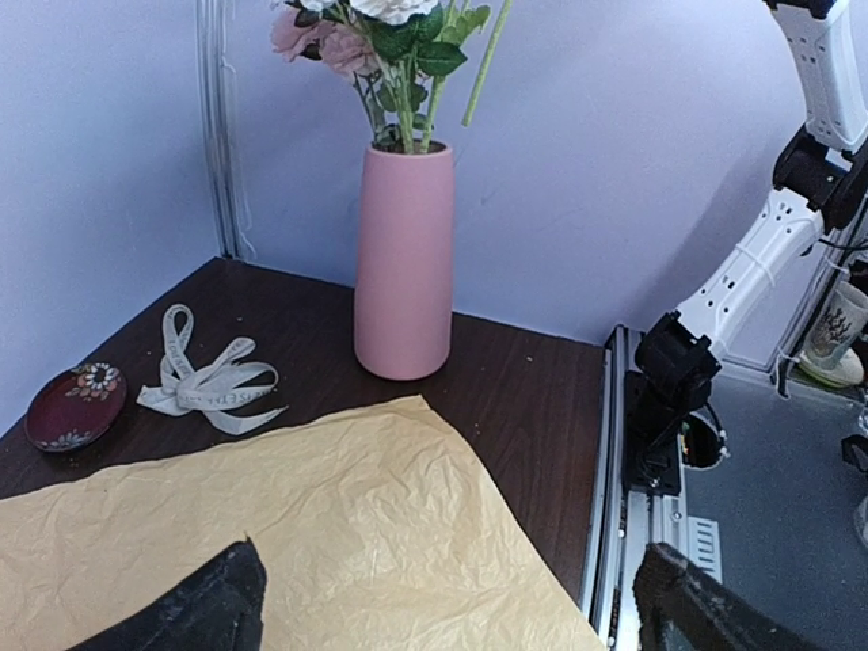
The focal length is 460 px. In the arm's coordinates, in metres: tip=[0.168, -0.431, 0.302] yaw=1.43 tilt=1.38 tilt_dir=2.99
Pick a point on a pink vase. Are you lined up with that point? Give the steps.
Pink vase: pixel (403, 258)
Going straight down, the gripper lands: below the image
Gap right in the image ≈ -0.041 m
Gap up in the image ≈ 0.375 m
Image right, in the arm's axes = (cos(yaw), sin(yaw)) = (cos(1.43), sin(1.43)) = (0.140, 0.990)
Image up, in the arm's axes = (-sin(yaw), cos(yaw)) = (-0.990, 0.140)
Move = gap right * image right + gap up * image up = -0.041 * (0.140, 0.990) + 0.375 * (-0.990, 0.140) = (-0.377, 0.012) m
Goal = tip + move = (0.168, -0.431) + (-0.377, 0.012) = (-0.209, -0.419) m
Distance to move = sqrt((-0.377)^2 + 0.012^2) = 0.377 m
Lined up (within 0.02 m)? 0.377 >= 0.02, so no
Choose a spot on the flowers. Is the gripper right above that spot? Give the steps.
Flowers: pixel (387, 34)
Going straight down, the gripper lands: below the image
Gap right in the image ≈ -0.058 m
Gap up in the image ≈ 0.322 m
Image right, in the arm's axes = (cos(yaw), sin(yaw)) = (cos(1.43), sin(1.43)) = (0.140, 0.990)
Image up, in the arm's axes = (-sin(yaw), cos(yaw)) = (-0.990, 0.140)
Move = gap right * image right + gap up * image up = -0.058 * (0.140, 0.990) + 0.322 * (-0.990, 0.140) = (-0.327, -0.012) m
Goal = tip + move = (0.168, -0.431) + (-0.327, -0.012) = (-0.159, -0.443) m
Distance to move = sqrt((-0.327)^2 + (-0.012)^2) = 0.327 m
Lined up (within 0.02 m)? 0.327 >= 0.02, so no
